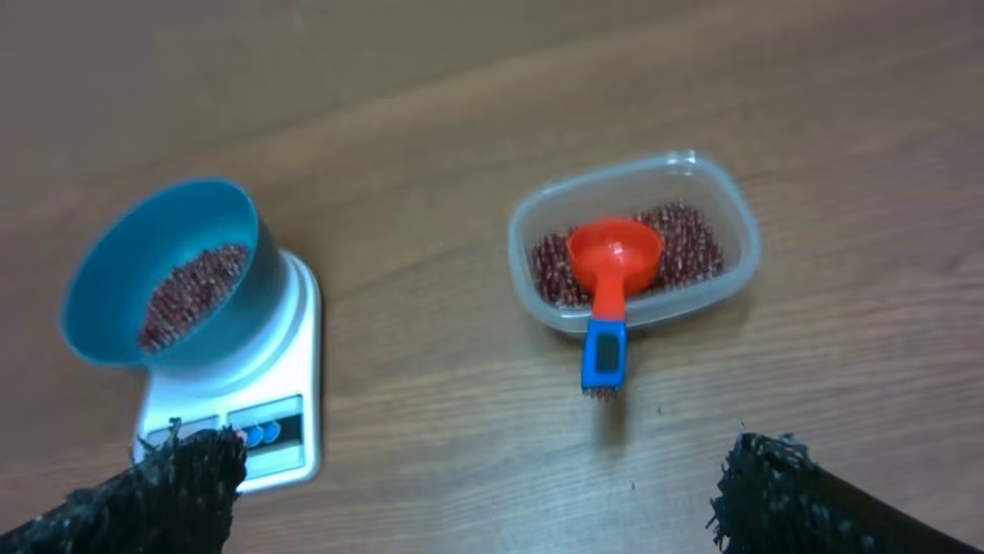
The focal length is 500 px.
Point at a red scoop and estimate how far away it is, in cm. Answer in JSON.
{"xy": [612, 245], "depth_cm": 36.6}
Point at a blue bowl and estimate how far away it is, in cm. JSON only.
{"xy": [200, 216], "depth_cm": 44.6}
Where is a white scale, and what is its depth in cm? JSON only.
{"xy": [254, 393], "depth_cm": 39.9}
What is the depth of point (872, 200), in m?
0.39
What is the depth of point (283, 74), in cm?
57.1
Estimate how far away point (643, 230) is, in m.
0.36
